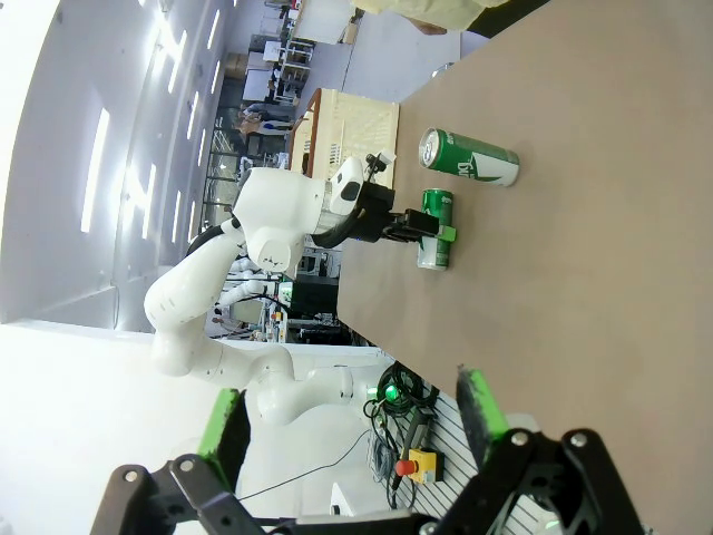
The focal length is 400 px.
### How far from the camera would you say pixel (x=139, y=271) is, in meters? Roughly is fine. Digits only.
4.66

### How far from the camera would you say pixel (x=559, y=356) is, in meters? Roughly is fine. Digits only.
0.41

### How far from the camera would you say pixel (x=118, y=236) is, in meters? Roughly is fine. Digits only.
3.88

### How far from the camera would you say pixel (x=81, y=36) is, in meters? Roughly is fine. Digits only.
1.98

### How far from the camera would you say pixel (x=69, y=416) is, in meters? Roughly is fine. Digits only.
1.51

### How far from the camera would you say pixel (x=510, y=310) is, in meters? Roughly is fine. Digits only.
0.51

